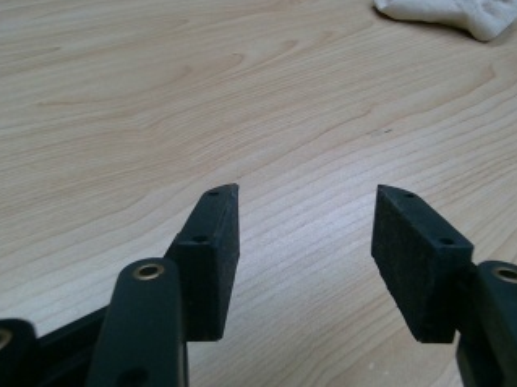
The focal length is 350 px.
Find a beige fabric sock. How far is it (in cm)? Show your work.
Position in the image: (480, 15)
Opposite edges: (394, 19), (514, 19)
Apparent span = 514 - 394 = 120 px
Actual span ≈ 10.5 cm
Depth = focal length · actual span / apparent span = 350 · 10.5 / 120 = 30.6 cm
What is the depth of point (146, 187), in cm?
18.8
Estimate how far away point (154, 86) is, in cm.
23.6
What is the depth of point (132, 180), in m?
0.19
